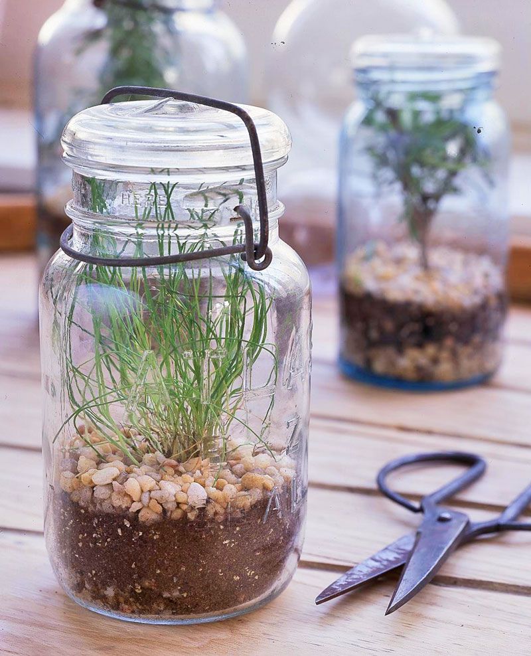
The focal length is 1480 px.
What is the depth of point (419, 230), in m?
0.819
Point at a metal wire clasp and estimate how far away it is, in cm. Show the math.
Position in the image: (247, 249)
Opposite edges: (179, 261), (223, 100)
Apparent size = √((223 − 179)² + (261 − 100)²) = 167 px
Real size ≈ 5.9 cm
Depth = focal length × real size / apparent size = 1480 × 5.9 / 167 = 52.3 cm
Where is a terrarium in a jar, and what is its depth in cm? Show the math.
Position in the image: (175, 364)
Opposite edges: (175, 93), (175, 619)
Apparent size = 619 − 93 = 526 px
Real size ≈ 19.2 cm
Depth = focal length × real size / apparent size = 1480 × 19.2 / 526 = 54.0 cm
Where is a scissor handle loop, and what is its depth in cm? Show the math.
Position in the image: (445, 489)
Opposite edges: (379, 487), (485, 465)
Apparent size = √((485 − 379)² + (487 − 465)²) = 108 px
Real size ≈ 4.9 cm
Depth = focal length × real size / apparent size = 1480 × 4.9 / 108 = 67.1 cm
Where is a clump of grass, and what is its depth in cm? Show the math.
Position in the image: (165, 343)
Opposite edges: (157, 184), (171, 457)
Apparent size = √((171 − 157)² + (457 − 184)²) = 273 px
Real size ≈ 10.0 cm
Depth = focal length × real size / apparent size = 1480 × 10.0 / 273 = 54.2 cm
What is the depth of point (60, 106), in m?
0.867
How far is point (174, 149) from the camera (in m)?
0.514
